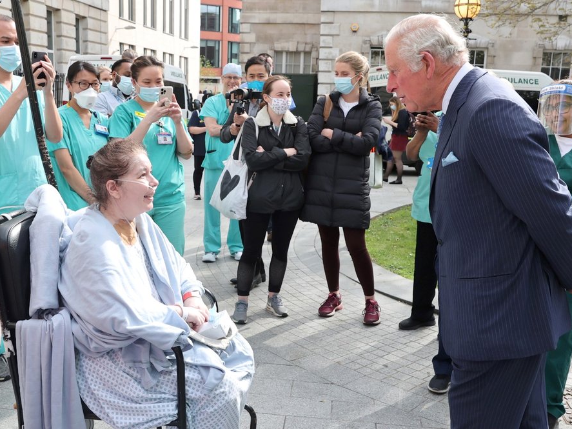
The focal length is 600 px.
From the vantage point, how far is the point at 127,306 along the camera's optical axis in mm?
2508

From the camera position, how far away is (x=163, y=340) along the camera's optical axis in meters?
2.52

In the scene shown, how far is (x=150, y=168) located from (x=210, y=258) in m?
3.96

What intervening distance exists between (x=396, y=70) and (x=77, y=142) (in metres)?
2.70

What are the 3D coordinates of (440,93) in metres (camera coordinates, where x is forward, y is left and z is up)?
(2.39, -0.62, 0.48)

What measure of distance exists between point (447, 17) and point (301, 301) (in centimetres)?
361

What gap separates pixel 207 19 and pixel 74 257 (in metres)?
73.7

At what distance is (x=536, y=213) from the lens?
2042 mm

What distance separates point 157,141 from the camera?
4.49 metres

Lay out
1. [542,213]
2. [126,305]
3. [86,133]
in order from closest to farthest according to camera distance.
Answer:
[542,213]
[126,305]
[86,133]

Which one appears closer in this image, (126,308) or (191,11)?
(126,308)

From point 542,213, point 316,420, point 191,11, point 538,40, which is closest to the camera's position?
point 542,213

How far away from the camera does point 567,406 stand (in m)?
3.69

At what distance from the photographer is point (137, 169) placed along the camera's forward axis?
2.87 meters

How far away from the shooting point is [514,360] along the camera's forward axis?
7.22 ft

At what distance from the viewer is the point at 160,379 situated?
8.51 feet

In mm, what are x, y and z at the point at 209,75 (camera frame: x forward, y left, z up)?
(69177, 8772, 15989)

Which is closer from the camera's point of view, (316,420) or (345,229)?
(316,420)

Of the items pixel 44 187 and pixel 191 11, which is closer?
pixel 44 187

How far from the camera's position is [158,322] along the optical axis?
2560 millimetres

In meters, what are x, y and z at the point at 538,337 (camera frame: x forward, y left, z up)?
(2.15, -0.91, -0.44)

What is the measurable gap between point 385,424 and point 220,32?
7328 cm

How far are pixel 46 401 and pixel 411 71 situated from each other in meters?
1.97
